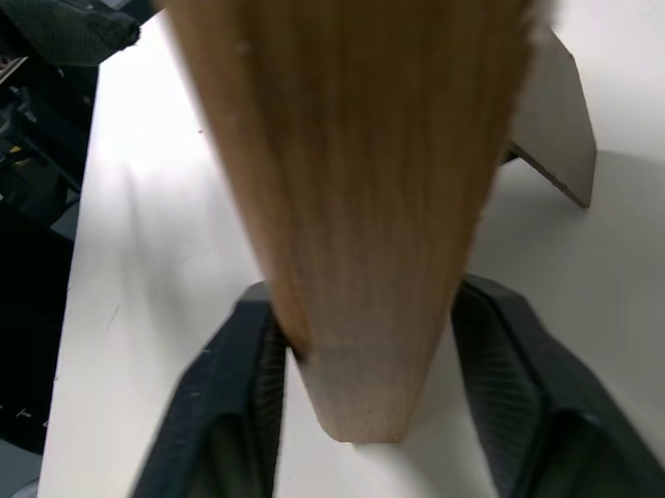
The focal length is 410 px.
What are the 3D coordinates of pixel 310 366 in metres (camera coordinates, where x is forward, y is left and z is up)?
(0.082, 0.003, -0.024)

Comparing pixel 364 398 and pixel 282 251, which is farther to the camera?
pixel 364 398

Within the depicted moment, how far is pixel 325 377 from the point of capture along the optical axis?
0.08 meters

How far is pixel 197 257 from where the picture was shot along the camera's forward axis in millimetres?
194

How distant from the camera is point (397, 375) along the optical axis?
8.2 cm

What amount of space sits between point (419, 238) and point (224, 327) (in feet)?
0.11

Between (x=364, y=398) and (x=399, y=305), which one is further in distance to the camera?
(x=364, y=398)

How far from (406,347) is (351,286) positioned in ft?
0.07

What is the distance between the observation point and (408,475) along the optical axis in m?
0.10

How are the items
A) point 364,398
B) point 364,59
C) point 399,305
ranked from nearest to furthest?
1. point 364,59
2. point 399,305
3. point 364,398

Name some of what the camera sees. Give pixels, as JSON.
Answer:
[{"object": "grey-brown card stand", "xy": [557, 114]}]

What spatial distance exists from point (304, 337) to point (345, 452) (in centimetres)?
5.7

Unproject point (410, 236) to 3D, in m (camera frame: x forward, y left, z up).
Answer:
(0.054, -0.011, 0.002)

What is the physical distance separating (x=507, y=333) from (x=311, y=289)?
33 mm

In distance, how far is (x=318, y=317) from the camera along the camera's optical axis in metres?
0.07

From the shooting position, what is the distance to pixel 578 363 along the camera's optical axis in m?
0.06

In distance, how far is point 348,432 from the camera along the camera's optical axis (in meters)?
0.11

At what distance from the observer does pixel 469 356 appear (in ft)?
0.26
